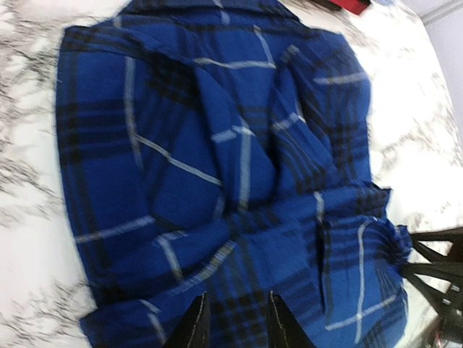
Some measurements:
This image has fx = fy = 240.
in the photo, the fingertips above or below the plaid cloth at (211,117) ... below
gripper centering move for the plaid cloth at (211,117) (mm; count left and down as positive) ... +16, -61
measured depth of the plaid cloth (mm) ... 143
